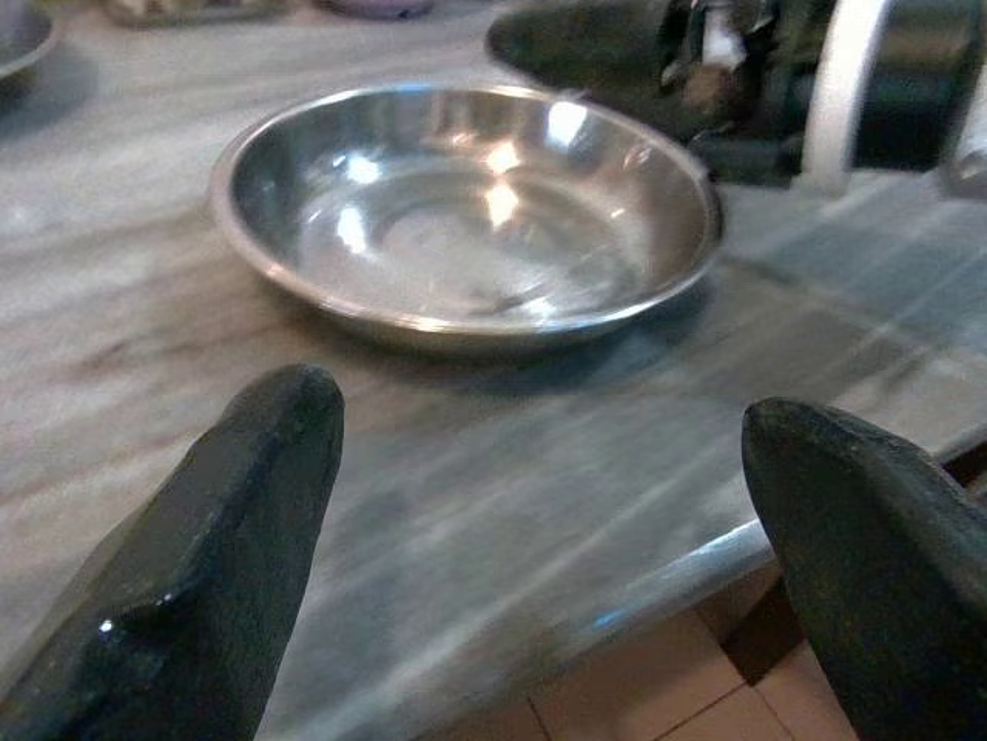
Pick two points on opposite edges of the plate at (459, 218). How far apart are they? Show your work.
Real size: about 14.5 cm
Edge pixels: (212, 208), (720, 229)
Size in pixels = sqrt((720 - 212)^2 + (229 - 208)^2) = 508 px
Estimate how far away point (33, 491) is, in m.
0.128
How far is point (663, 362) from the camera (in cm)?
17.3
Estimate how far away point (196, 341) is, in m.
0.162
